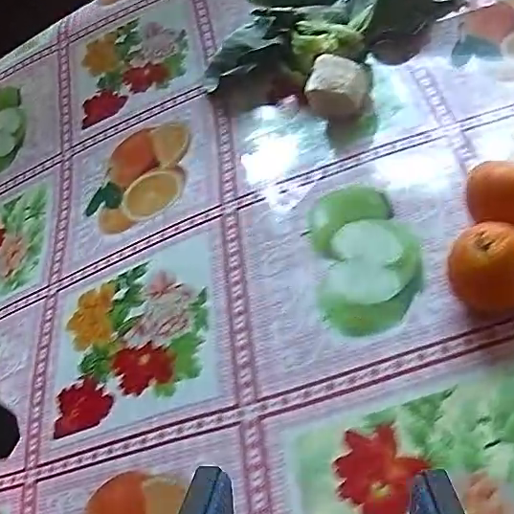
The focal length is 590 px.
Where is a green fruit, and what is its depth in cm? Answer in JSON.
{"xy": [359, 202], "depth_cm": 28.2}
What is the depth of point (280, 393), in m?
0.24
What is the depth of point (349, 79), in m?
0.30
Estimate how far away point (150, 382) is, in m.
0.27
